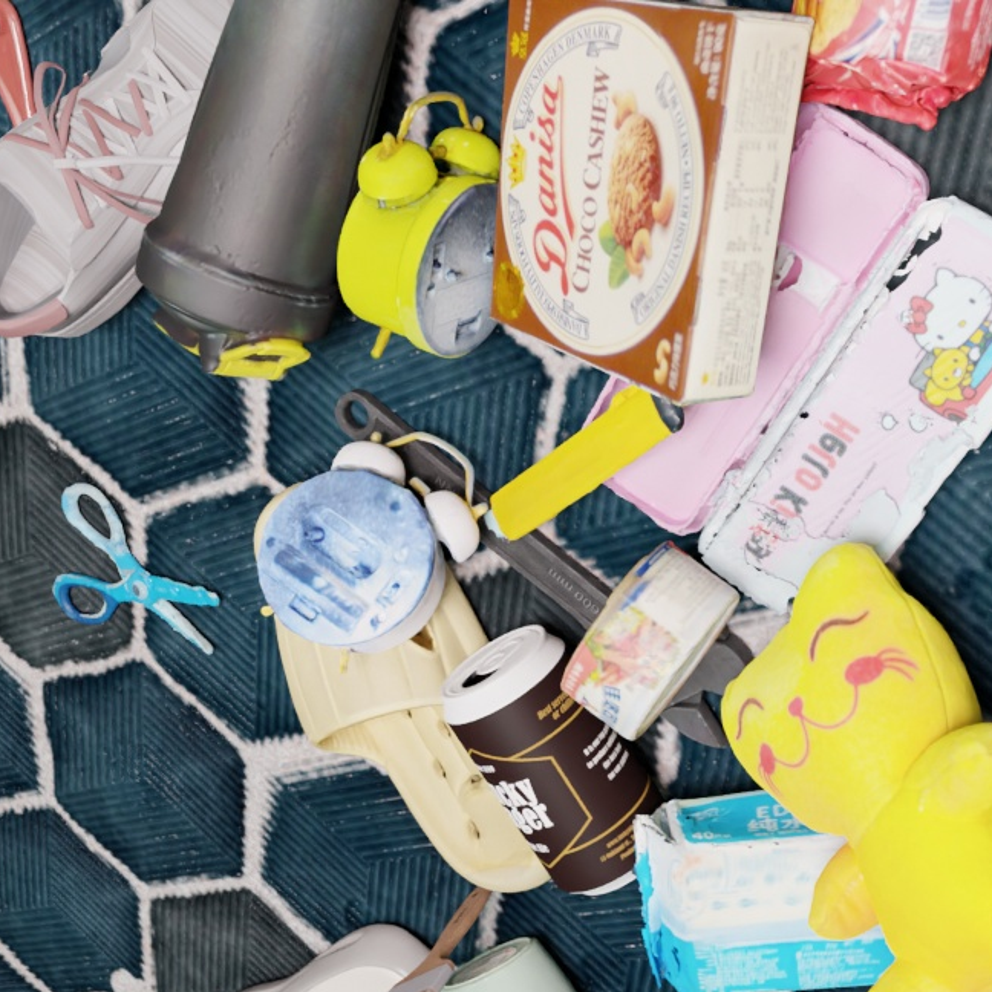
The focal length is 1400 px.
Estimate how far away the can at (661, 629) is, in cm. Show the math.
Edges: (700, 562), (592, 714)
Real span across the view ≈ 8.5 cm
Span in the image = √((700 − 592)² + (714 − 562)²) = 186 px
Distance from the camera = focal length × real span / span in the image = 1400 × 8.5 / 186 = 64.0 cm
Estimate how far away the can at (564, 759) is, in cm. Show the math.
Edges: (478, 651), (632, 881)
Real span across the view ≈ 14.1 cm
Span in the image = √((632 − 478)² + (881 − 651)²) = 277 px
Distance from the camera = focal length × real span / span in the image = 1400 × 14.1 / 277 = 71.3 cm
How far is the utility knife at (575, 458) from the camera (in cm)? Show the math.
Edges: (488, 525), (666, 399)
Real span across the view ≈ 10.1 cm
Span in the image = √((666 − 488)² + (525 − 399)²) = 218 px
Distance from the camera = focal length × real span / span in the image = 1400 × 10.1 / 218 = 64.9 cm
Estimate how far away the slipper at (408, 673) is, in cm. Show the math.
Edges: (364, 469), (478, 887)
Real span across the view ≈ 23.3 cm
Span in the image = √((478 − 364)² + (887 − 469)²) = 433 px
Distance from the camera = focal length × real span / span in the image = 1400 × 23.3 / 433 = 75.3 cm
